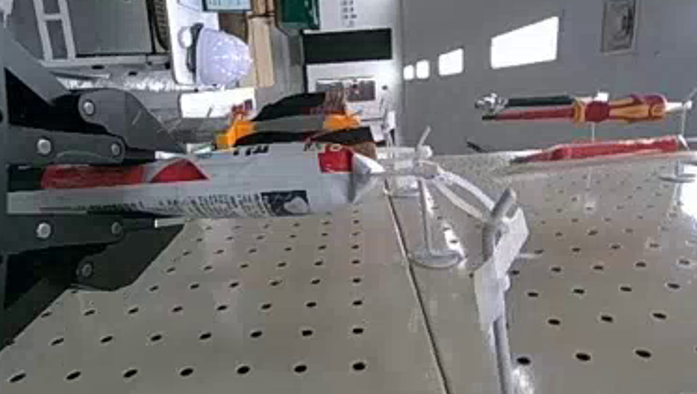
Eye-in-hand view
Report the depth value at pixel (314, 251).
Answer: It's about 336 mm away.
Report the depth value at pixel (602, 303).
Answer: It's about 240 mm away.
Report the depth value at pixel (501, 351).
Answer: It's about 137 mm away.
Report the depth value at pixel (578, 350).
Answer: It's about 203 mm away.
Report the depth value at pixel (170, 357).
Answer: It's about 216 mm away.
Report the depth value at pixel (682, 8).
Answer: It's about 1533 mm away.
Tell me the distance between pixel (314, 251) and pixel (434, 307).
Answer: About 121 mm apart.
